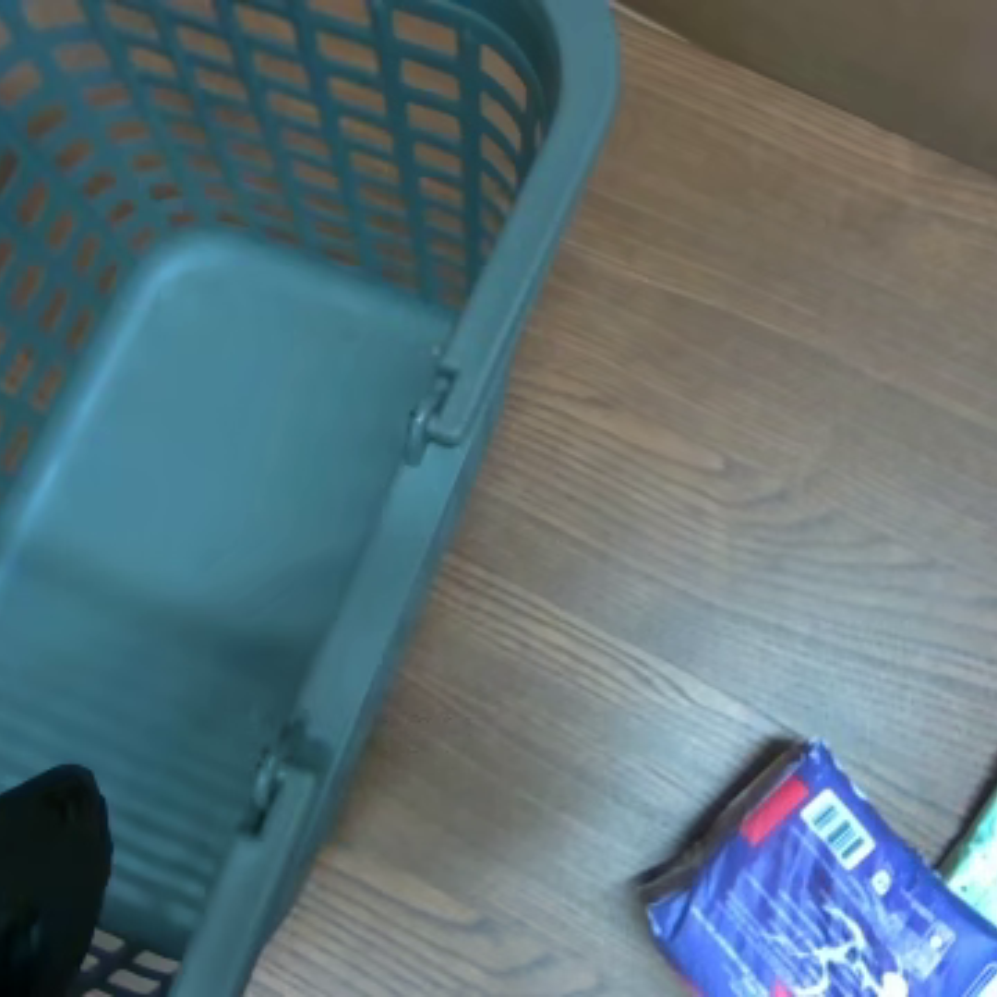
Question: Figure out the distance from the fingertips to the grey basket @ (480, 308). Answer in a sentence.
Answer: The fingertips are 171 mm from the grey basket @ (480, 308).

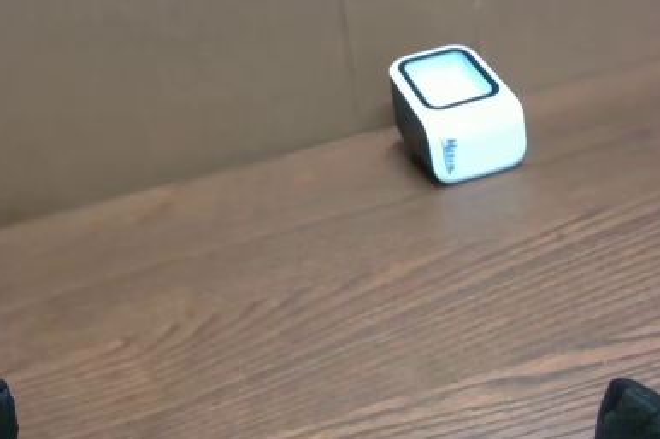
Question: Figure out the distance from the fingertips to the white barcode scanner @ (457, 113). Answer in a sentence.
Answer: The fingertips are 428 mm from the white barcode scanner @ (457, 113).

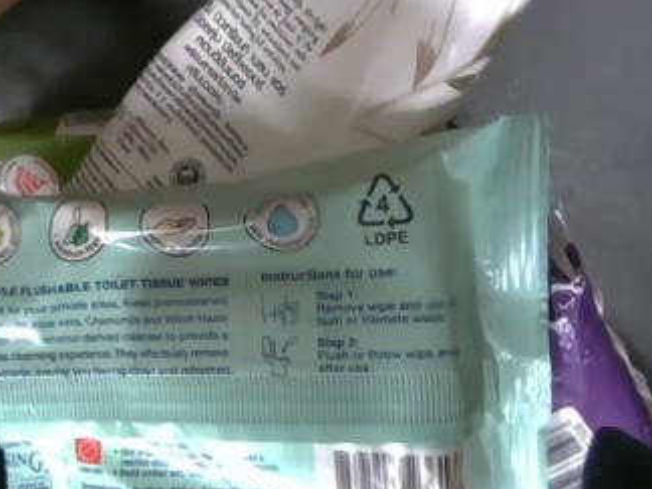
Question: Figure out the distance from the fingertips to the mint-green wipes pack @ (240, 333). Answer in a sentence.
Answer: The fingertips are 26 mm from the mint-green wipes pack @ (240, 333).

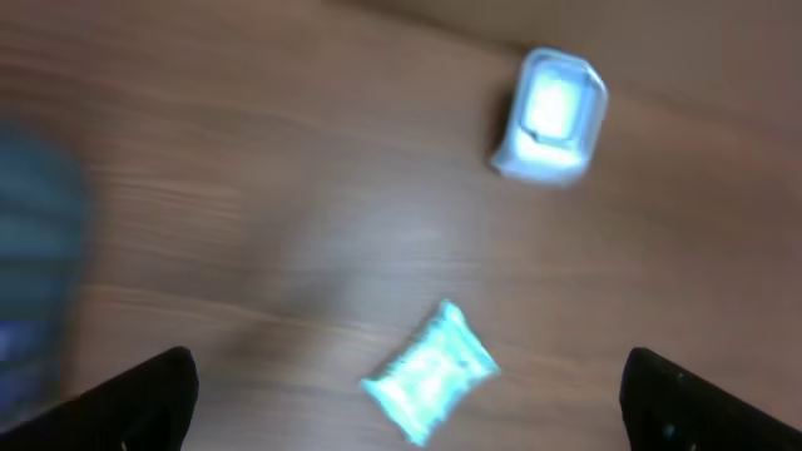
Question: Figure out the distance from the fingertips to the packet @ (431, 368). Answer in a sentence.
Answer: The fingertips are 361 mm from the packet @ (431, 368).

